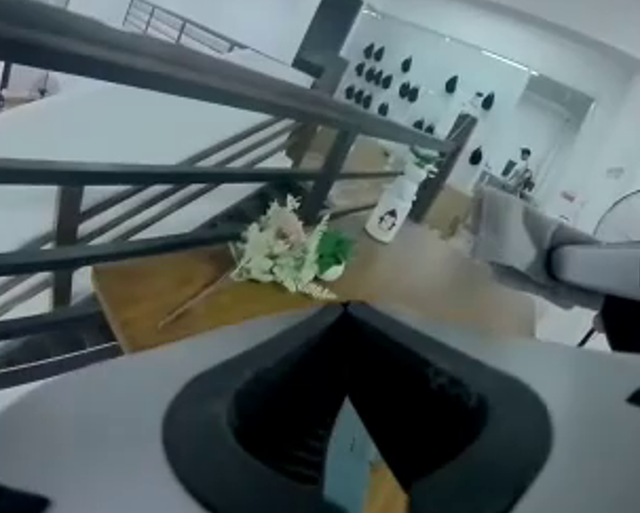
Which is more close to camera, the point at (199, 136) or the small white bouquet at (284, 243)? The small white bouquet at (284, 243).
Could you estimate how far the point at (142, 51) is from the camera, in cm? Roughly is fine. 34 cm.
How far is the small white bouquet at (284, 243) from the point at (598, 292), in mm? 455 mm.
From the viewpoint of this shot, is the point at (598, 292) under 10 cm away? Nope.
